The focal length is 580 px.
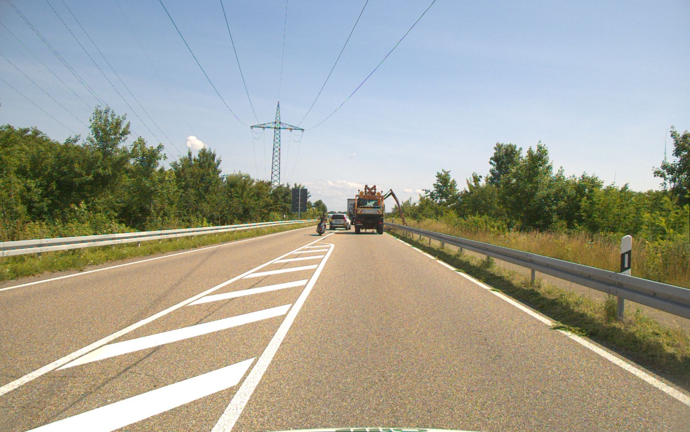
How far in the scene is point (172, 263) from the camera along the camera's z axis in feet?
55.6

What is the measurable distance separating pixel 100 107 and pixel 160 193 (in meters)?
7.90

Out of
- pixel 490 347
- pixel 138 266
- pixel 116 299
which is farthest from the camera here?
pixel 138 266

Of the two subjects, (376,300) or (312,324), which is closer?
(312,324)

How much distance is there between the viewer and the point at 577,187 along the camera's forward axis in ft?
123

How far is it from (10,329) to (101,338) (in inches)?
52.9

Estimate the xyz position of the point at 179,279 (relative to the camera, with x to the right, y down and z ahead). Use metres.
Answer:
(-3.85, 1.43, 13.03)

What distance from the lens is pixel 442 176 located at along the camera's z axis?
68857 mm

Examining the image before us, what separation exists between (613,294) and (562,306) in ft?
3.30

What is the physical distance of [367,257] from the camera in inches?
792

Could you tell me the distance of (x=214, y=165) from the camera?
55.4 meters

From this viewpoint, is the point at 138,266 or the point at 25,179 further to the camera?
the point at 25,179

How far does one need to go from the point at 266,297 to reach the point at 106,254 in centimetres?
805

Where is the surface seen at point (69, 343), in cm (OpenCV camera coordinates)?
(-325, 144, 670)

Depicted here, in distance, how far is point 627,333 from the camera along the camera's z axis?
7.14 metres

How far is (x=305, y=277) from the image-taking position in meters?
14.0

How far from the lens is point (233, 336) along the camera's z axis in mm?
7261

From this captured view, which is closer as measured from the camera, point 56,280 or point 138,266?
point 56,280

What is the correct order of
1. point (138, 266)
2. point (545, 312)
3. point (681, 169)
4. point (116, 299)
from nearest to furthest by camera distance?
1. point (545, 312)
2. point (116, 299)
3. point (138, 266)
4. point (681, 169)

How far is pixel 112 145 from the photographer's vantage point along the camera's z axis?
28.1 meters

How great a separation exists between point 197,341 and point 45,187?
80.9 feet

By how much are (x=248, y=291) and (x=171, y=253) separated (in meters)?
10.3

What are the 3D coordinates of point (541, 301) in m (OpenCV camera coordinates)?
(3.31, 1.46, 10.05)
